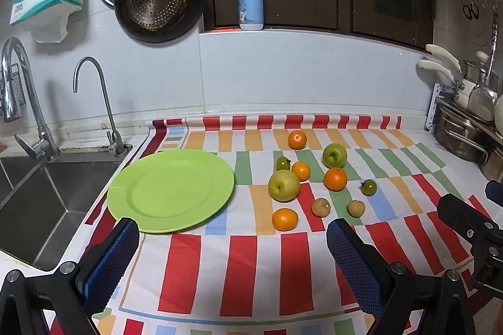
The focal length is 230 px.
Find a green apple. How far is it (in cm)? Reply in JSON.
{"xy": [283, 183], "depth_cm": 32.9}
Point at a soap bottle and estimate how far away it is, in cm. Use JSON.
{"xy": [250, 1], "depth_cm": 44.1}
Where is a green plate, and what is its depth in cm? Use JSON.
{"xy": [172, 190], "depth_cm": 37.7}
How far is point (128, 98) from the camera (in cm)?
56.2
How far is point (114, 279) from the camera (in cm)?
7.5
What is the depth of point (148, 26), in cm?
43.0
